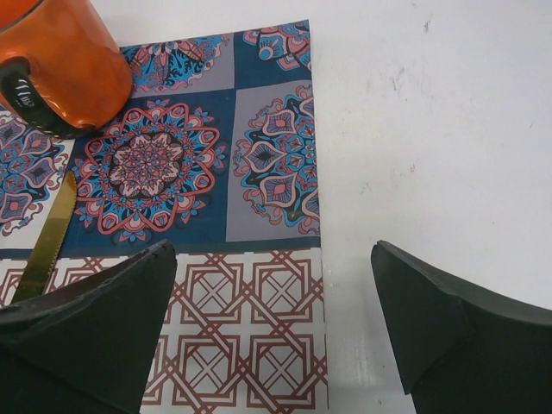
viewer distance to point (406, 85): 22 cm
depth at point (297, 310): 17 cm
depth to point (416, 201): 19 cm
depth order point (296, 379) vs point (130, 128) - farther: point (130, 128)
